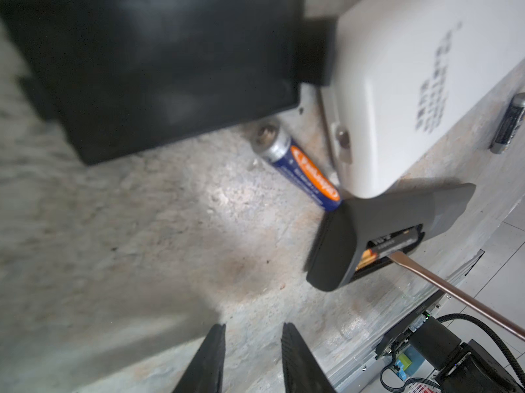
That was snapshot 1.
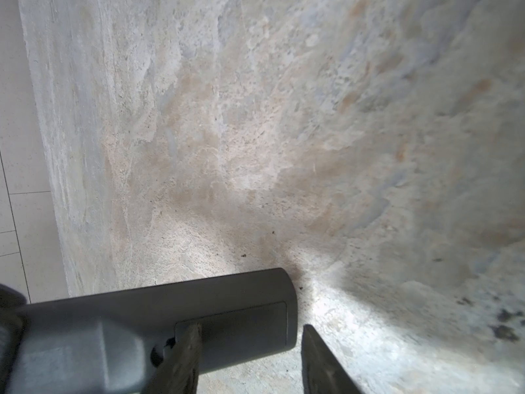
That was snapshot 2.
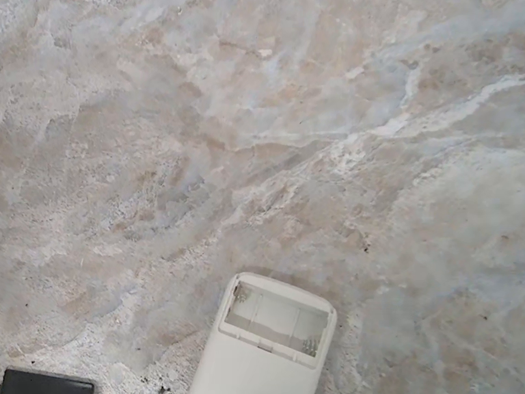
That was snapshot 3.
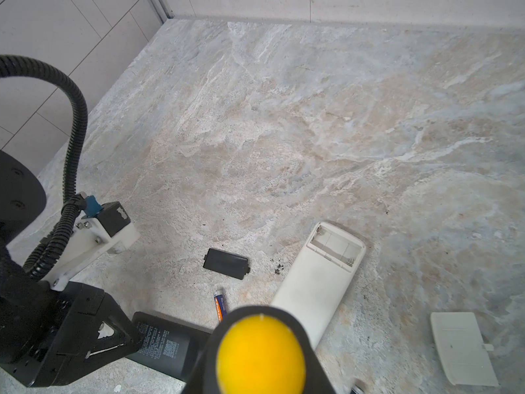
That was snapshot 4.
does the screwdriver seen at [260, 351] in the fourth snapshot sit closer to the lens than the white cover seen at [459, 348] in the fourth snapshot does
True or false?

true

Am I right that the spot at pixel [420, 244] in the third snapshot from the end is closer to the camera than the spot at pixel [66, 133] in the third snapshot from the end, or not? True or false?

true

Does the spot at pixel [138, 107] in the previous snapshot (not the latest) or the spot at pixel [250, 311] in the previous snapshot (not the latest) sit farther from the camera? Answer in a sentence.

Comparing how far the spot at pixel [138, 107] in the previous snapshot (not the latest) and the spot at pixel [250, 311] in the previous snapshot (not the latest) are from the camera, the farther is the spot at pixel [138, 107] in the previous snapshot (not the latest).

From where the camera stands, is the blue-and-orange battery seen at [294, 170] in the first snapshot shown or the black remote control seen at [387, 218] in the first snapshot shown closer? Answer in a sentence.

Out of the blue-and-orange battery seen at [294, 170] in the first snapshot shown and the black remote control seen at [387, 218] in the first snapshot shown, closest to the camera is the blue-and-orange battery.

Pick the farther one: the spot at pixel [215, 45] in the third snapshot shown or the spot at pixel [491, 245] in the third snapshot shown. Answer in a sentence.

From the camera's viewpoint, the farther of the spot at pixel [215, 45] in the third snapshot shown and the spot at pixel [491, 245] in the third snapshot shown is the spot at pixel [215, 45] in the third snapshot shown.

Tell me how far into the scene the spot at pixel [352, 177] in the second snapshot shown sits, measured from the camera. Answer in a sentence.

The depth of the spot at pixel [352, 177] in the second snapshot shown is 10.4 cm.

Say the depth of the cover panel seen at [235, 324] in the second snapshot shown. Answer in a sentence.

The z-distance from the camera to the cover panel seen at [235, 324] in the second snapshot shown is 9.8 cm.

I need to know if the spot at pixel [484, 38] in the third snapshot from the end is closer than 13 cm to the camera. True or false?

true

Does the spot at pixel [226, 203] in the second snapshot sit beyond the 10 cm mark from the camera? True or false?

true

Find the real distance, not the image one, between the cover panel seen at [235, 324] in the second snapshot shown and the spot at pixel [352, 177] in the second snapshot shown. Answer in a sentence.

Measured point to point, the cover panel seen at [235, 324] in the second snapshot shown and the spot at pixel [352, 177] in the second snapshot shown are 8.2 cm apart.

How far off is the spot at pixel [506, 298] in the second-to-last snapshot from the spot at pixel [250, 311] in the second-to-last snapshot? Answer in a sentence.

The segment joining the spot at pixel [250, 311] in the second-to-last snapshot and the spot at pixel [506, 298] in the second-to-last snapshot has a length of 12.2 cm.

